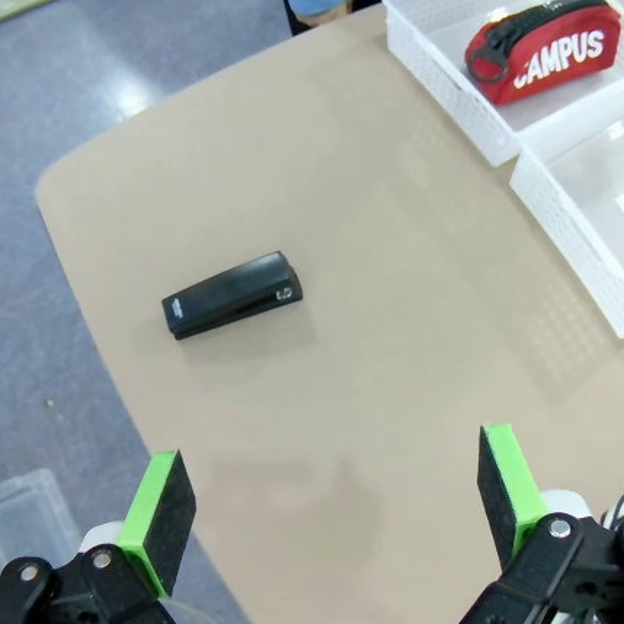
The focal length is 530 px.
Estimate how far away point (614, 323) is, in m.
0.441
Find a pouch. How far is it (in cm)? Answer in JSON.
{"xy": [546, 47], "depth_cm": 47.7}
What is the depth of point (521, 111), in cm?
52.4
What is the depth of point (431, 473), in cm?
42.1
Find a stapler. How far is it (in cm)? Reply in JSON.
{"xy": [236, 296], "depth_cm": 43.0}
